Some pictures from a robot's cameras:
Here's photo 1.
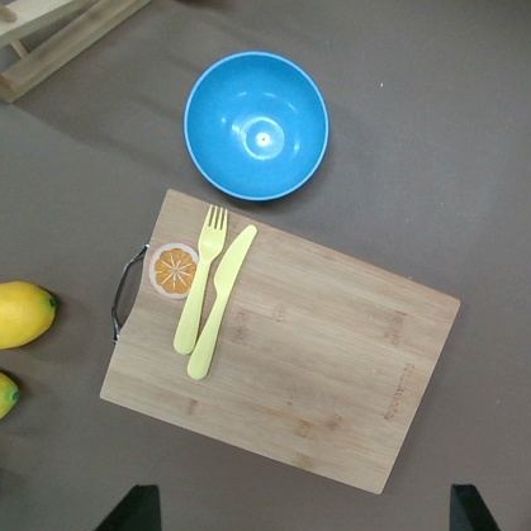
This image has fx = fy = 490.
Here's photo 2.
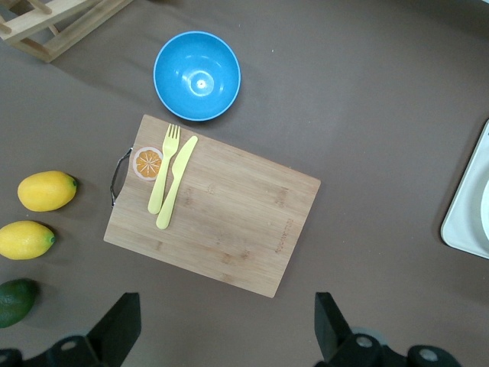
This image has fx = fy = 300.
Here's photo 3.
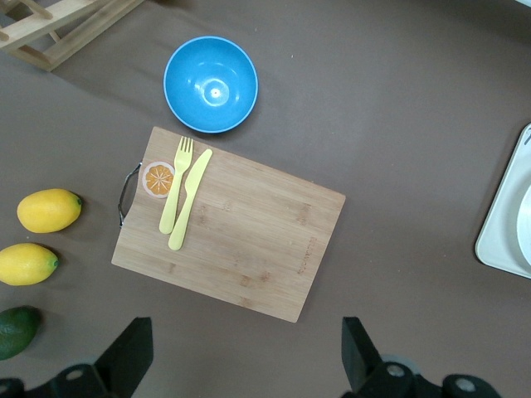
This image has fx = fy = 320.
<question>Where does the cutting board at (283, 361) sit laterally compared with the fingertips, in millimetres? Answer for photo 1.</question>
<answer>49 mm left</answer>
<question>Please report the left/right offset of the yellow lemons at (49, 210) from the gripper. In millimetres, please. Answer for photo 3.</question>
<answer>317 mm left</answer>
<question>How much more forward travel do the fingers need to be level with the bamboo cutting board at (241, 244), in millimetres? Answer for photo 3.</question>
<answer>approximately 369 mm</answer>
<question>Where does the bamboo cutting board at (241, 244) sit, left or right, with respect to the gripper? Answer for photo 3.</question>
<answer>left</answer>
